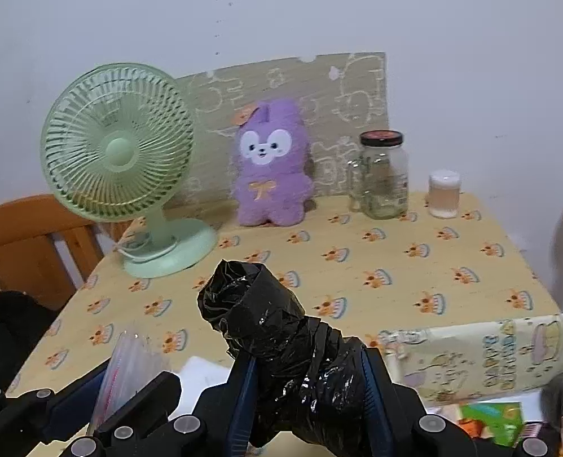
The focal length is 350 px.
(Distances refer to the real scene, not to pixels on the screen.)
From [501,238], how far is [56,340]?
0.69 meters

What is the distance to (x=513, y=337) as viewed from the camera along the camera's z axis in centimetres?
19.5

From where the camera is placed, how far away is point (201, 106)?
0.63 m

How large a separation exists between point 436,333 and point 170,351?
0.954 feet

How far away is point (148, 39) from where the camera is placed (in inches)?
22.58

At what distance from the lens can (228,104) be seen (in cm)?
62.9

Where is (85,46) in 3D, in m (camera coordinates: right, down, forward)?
(-0.416, -0.396, 0.577)

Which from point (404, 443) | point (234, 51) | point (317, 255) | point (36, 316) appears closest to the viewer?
point (404, 443)

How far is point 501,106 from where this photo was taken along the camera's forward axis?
556 mm

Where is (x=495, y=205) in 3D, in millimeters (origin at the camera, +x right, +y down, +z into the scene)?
(457, -61, 650)

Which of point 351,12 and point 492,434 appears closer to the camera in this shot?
point 492,434

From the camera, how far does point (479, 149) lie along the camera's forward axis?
0.60 meters

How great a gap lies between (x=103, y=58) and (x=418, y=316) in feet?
2.40

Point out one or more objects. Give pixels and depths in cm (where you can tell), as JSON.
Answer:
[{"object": "patterned open box", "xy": [507, 362], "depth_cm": 20.3}, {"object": "green fan", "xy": [119, 164], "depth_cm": 39.5}, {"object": "small white container", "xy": [443, 193], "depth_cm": 53.1}, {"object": "glass jar", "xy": [381, 176]}, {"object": "purple plush", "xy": [271, 164], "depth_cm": 56.9}, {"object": "clear bags", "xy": [124, 362]}]

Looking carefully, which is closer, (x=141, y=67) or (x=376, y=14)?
(x=141, y=67)

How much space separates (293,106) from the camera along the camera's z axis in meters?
0.59

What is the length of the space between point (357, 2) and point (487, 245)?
0.47 m

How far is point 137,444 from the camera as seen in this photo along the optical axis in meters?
0.07
